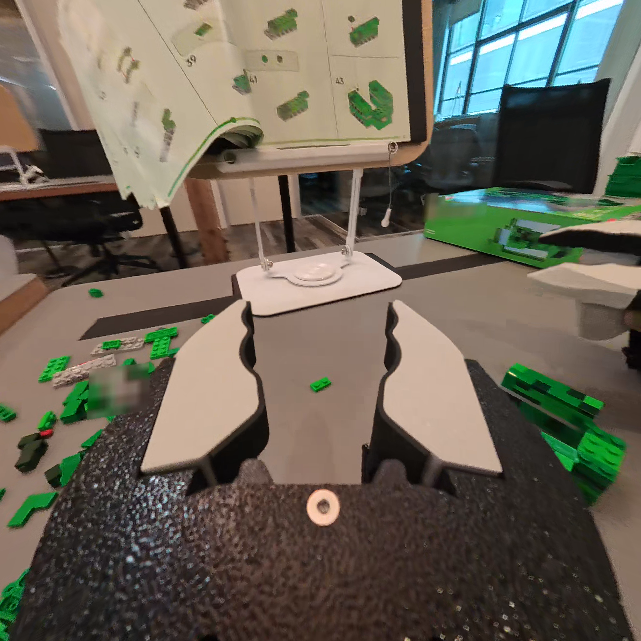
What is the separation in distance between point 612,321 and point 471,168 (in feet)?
12.252

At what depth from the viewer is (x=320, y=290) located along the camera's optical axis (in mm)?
375

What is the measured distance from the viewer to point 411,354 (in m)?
0.092

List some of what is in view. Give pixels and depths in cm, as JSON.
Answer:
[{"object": "partly built model", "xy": [569, 430], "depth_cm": 16.9}, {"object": "book stand", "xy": [317, 277], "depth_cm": 39.1}, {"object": "table", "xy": [322, 340], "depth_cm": 28.5}, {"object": "instruction booklet", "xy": [294, 69], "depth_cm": 28.2}]

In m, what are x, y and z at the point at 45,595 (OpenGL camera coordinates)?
(-0.043, -0.043, -0.042)

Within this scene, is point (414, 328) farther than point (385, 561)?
Yes

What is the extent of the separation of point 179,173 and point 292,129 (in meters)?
0.135

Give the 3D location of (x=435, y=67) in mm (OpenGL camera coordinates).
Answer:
(2060, 4510, -4803)

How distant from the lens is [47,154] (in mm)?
1722

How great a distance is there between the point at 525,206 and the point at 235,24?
438 millimetres

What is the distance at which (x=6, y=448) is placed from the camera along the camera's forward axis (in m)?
0.194

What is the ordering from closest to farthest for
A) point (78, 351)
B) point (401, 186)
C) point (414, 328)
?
point (414, 328) → point (78, 351) → point (401, 186)

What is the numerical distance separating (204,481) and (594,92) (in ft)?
5.755

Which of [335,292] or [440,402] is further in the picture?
[335,292]

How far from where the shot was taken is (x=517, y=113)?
1.057m

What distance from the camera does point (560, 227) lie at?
36.7 cm

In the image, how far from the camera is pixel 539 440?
65mm

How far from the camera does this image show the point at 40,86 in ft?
8.335
